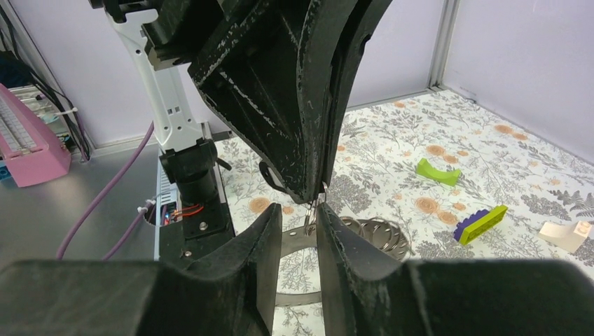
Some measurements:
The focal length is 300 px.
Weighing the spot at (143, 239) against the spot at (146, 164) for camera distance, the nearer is the spot at (143, 239).
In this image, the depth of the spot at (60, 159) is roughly 26.3 inches.
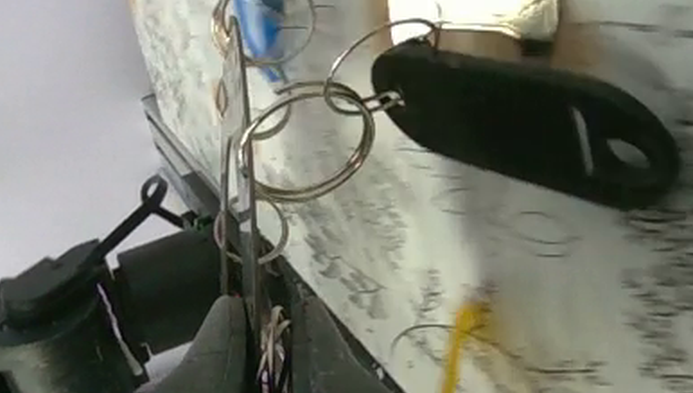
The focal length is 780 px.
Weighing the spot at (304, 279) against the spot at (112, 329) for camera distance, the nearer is the spot at (304, 279).
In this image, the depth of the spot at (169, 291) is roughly 16.3 inches.
